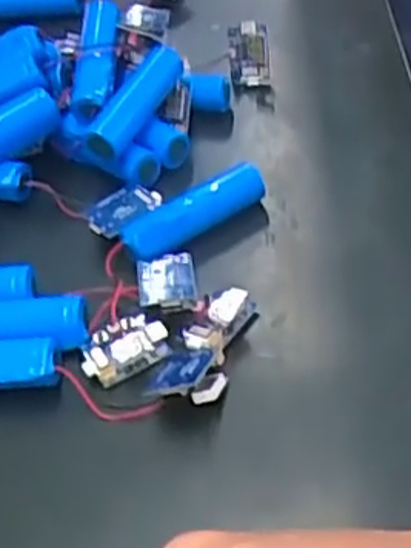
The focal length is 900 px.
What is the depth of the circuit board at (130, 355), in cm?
34.4
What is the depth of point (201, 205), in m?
0.379
